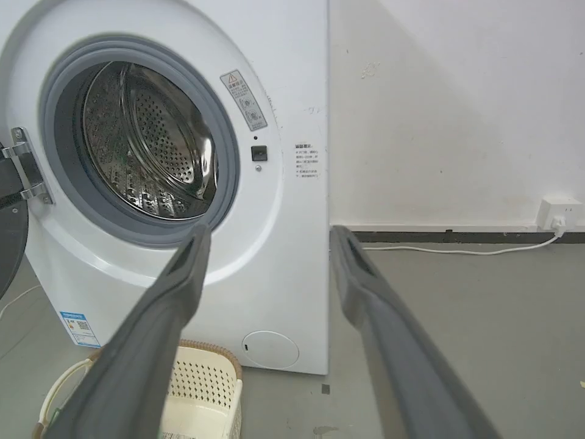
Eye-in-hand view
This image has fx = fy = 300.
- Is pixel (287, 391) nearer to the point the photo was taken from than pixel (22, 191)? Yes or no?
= no
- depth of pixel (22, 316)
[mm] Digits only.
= 810
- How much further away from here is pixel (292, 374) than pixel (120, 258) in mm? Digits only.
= 94
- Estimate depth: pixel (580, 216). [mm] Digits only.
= 943
